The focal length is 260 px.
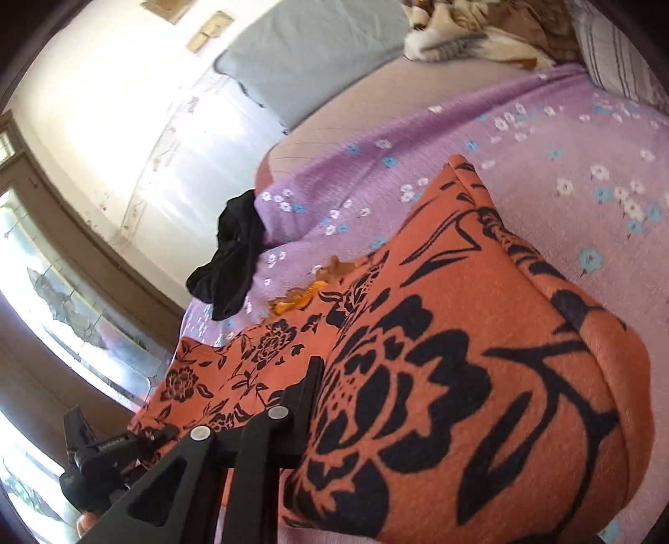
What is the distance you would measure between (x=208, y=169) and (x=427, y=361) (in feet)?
3.21

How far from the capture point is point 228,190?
32.53 inches

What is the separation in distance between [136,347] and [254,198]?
0.89m

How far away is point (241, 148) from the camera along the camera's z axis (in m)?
0.71

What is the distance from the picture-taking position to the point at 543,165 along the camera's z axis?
210 millimetres

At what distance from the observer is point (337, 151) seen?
443 millimetres

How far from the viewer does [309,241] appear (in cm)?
49.4

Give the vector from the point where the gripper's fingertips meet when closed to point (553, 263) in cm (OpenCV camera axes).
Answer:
(17.5, -6.1, 2.6)

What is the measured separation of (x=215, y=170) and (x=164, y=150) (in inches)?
9.99

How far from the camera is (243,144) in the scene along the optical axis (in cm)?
70.3

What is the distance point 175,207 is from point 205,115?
0.42m

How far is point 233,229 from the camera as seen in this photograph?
2.278 feet

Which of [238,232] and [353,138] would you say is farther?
[238,232]

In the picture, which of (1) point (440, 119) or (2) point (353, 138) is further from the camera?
(2) point (353, 138)

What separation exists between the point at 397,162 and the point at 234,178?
2.048 ft

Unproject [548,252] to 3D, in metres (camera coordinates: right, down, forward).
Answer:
(0.179, -0.036, 0.164)

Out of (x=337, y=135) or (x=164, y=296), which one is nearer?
(x=337, y=135)

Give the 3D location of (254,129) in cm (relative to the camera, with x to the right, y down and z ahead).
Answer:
(-27.0, -52.1, 66.5)

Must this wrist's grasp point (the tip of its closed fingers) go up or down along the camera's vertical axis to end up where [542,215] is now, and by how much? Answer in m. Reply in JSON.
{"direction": "up", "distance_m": 0.113}

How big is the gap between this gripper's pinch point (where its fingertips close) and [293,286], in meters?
0.32

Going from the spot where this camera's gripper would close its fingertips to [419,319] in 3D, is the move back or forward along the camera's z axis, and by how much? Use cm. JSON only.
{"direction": "back", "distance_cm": 6.3}

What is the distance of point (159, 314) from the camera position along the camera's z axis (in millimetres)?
1035

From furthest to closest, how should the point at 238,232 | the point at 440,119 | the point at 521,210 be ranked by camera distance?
the point at 238,232, the point at 440,119, the point at 521,210

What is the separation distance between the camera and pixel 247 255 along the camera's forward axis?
58.5 cm

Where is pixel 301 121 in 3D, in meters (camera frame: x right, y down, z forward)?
(-0.096, -0.435, 0.540)

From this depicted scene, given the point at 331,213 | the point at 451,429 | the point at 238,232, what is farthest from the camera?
the point at 238,232

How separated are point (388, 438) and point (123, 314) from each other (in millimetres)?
1297
